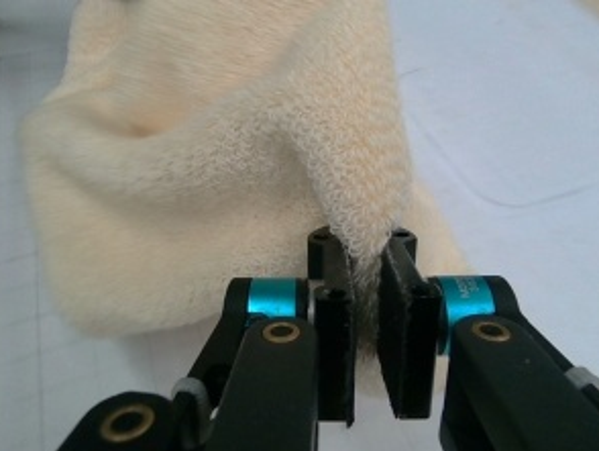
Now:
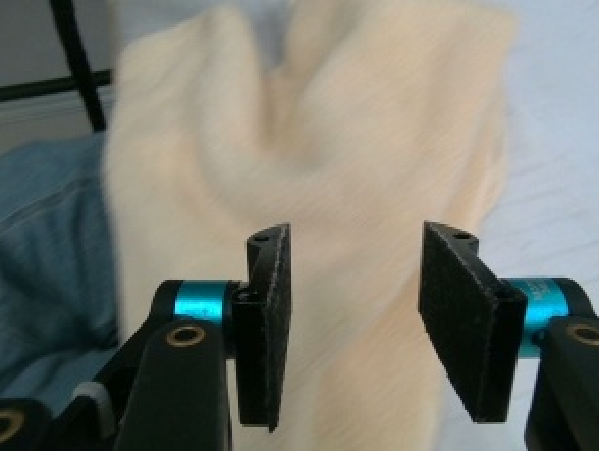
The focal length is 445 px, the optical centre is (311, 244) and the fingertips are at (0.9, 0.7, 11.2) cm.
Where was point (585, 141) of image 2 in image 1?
[473, 170]
